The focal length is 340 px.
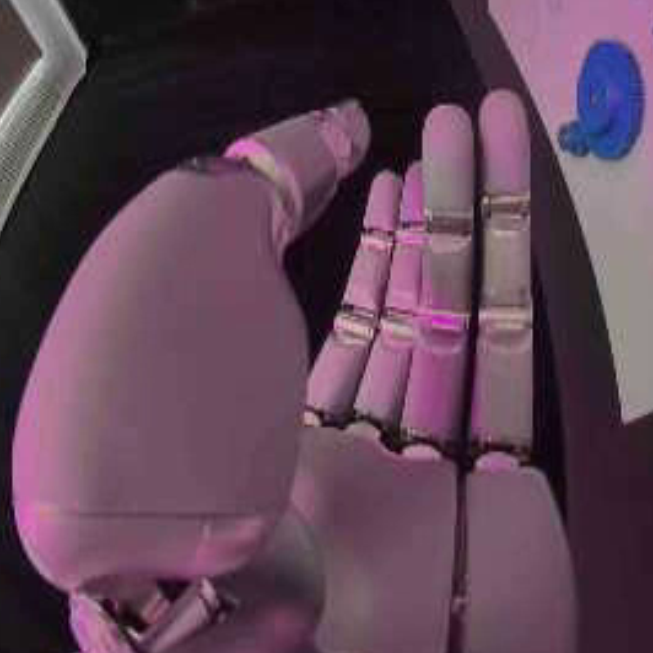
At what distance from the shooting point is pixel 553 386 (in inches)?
11.20

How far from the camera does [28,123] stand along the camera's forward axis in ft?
3.127

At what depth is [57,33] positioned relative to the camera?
3.412ft

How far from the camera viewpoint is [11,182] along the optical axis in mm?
894

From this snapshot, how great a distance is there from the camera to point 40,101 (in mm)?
1002

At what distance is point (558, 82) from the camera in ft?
0.691

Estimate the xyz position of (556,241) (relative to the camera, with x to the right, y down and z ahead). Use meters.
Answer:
(0.218, -0.052, 0.274)

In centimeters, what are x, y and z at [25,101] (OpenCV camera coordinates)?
(-135.0, -74.1, 94.4)

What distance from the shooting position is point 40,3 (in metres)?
0.899

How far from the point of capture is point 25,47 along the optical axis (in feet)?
3.028

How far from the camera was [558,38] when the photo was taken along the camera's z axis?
0.626ft

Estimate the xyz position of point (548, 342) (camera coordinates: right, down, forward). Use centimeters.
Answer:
(21.9, 2.3, 29.8)
